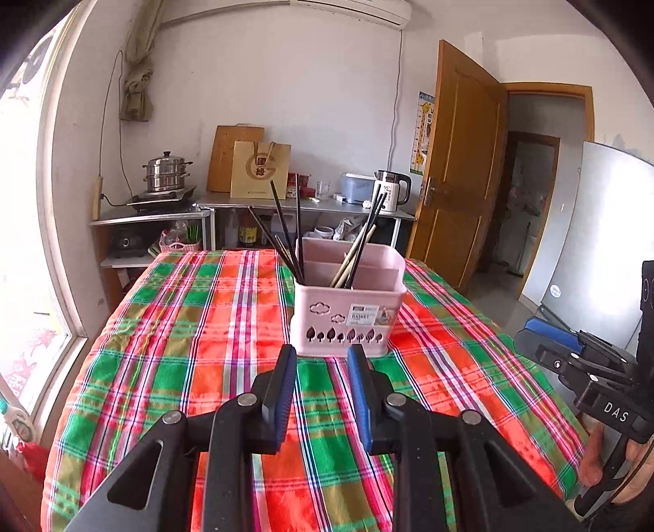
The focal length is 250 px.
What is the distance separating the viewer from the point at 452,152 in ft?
4.02

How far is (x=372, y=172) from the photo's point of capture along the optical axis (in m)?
1.61

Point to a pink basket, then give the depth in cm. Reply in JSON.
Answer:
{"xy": [348, 315], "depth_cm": 32.2}

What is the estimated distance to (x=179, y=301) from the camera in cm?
40.6

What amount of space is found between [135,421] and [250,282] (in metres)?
0.35

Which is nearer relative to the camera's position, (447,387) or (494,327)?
(447,387)

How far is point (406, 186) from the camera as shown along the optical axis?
127.8cm

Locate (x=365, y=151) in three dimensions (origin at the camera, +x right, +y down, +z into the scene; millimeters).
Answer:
(286, -927, 1535)

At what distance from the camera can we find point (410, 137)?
1.54m

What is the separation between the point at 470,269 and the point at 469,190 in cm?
67.9

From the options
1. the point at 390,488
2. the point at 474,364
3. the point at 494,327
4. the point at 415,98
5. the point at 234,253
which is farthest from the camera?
the point at 415,98

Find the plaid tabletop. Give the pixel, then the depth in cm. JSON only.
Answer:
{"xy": [196, 327], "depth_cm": 35.2}

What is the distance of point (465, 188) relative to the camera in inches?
54.59

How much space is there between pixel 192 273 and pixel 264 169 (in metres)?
0.93

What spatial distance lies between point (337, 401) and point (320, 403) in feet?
0.07

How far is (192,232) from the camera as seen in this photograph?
1.14 metres

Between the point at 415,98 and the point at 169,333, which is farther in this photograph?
the point at 415,98

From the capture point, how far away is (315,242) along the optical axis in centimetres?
36.8

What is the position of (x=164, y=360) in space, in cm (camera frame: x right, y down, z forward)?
(-21.7, 10.0, 28.0)
